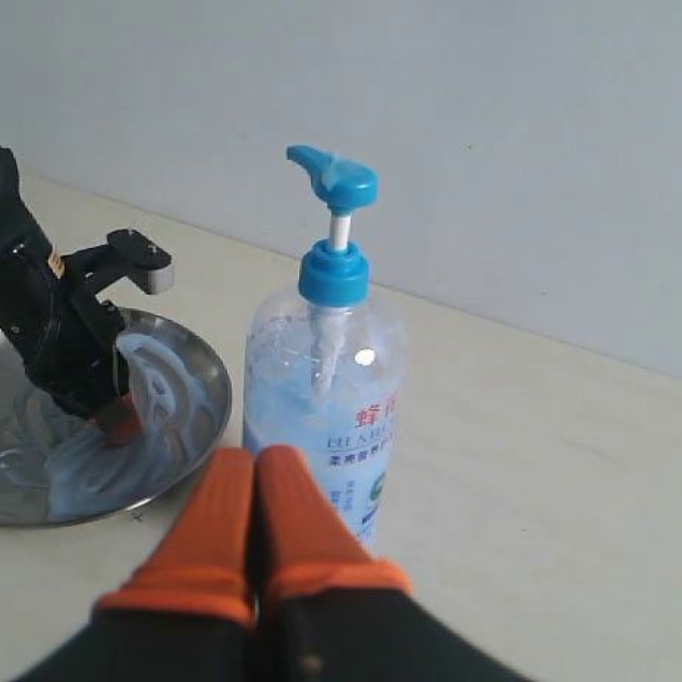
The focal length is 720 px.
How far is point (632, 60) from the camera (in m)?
0.554
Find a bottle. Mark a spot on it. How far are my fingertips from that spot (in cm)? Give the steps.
Where the fingertips would meet: at (254, 505), depth ≈ 12.0 cm
Bottle: at (324, 352), depth ≈ 37.3 cm
Forward = object depth - fingertip depth = 37.3 - 12.0 = 25.3 cm
Right of the fingertips ≈ 3.9 cm
Down from the fingertips ≈ -0.7 cm
Straight-line distance = sqrt(forward^2 + right^2 + down^2) = sqrt(25.3^2 + 3.9^2 + (-0.7)^2) = 25.6 cm
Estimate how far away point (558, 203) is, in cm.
63.5
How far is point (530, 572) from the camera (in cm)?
47.2
